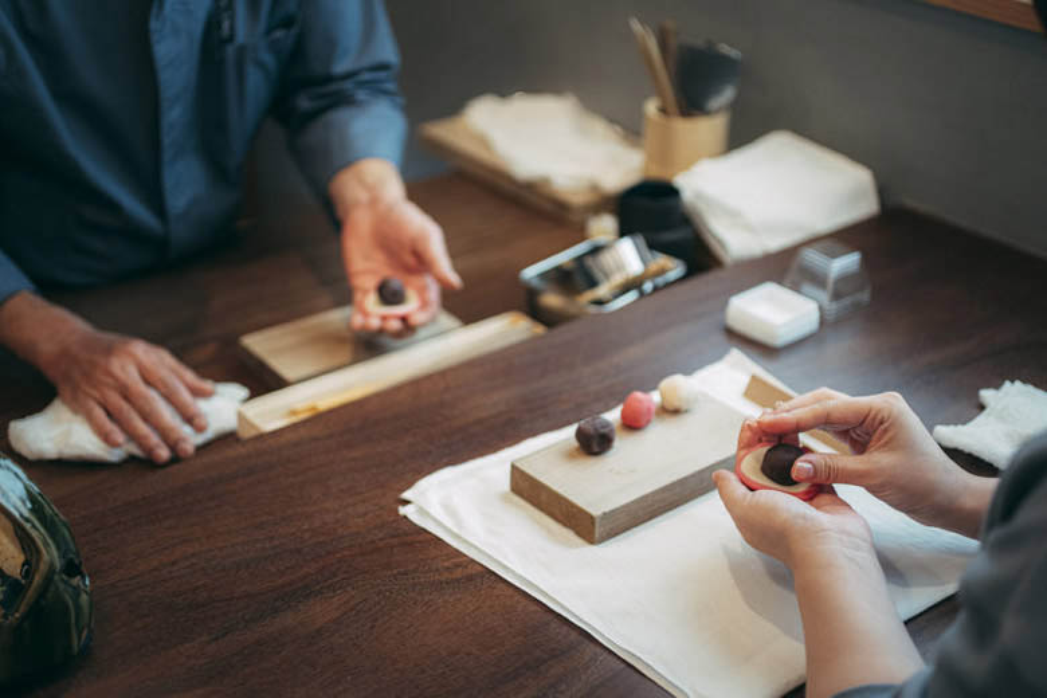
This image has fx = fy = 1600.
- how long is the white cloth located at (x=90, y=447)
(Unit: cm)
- ~20.4 cm
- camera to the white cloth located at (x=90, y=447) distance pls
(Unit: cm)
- ~136.4 cm
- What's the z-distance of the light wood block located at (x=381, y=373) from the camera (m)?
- ~1.472 m
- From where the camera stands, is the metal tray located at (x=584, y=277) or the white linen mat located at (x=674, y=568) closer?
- the white linen mat
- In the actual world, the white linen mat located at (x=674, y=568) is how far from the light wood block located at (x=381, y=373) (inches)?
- ~16.3 in
